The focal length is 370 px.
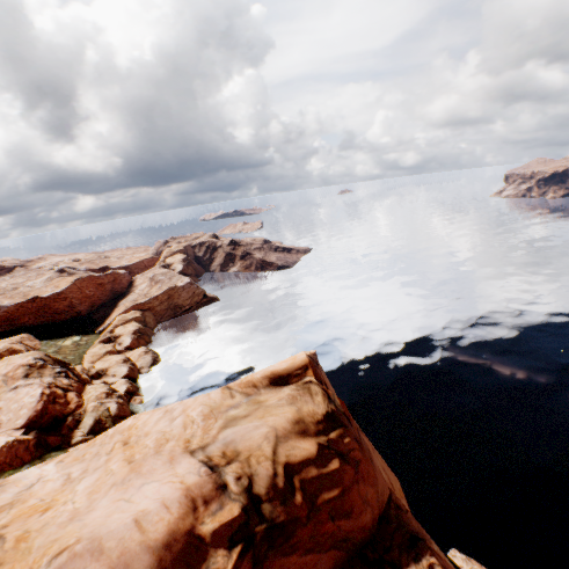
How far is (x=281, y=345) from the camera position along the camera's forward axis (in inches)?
2517

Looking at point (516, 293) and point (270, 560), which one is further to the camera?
point (516, 293)

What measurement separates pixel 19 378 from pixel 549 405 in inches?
2491

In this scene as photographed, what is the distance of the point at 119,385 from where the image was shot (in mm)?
54949

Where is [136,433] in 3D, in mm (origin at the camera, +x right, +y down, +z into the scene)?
(-5890, 6031, 14662)

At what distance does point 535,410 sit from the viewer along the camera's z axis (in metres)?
39.0

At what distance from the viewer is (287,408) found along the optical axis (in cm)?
1507

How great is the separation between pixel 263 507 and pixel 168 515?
2827 mm

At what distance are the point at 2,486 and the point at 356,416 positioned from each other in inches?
1433

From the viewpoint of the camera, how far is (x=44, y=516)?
415 inches

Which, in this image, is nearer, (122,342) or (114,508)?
(114,508)

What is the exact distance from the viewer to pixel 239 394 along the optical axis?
15925mm

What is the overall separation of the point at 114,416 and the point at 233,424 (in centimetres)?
3913

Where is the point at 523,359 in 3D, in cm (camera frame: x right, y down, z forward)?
(3253, 1048, 4867)

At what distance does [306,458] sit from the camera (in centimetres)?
1330

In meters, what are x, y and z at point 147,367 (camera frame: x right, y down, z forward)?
(-23.10, 14.50, 63.06)

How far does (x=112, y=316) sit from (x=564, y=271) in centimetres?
9736

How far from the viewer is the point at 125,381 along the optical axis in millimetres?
55417

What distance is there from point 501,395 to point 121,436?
43085 millimetres

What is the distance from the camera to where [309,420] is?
48.8 feet

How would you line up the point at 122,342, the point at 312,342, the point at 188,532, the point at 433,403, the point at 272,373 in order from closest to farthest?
the point at 188,532 < the point at 272,373 < the point at 433,403 < the point at 312,342 < the point at 122,342

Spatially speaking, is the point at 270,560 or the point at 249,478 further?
the point at 249,478

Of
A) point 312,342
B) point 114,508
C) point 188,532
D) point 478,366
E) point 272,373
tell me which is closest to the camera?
point 188,532
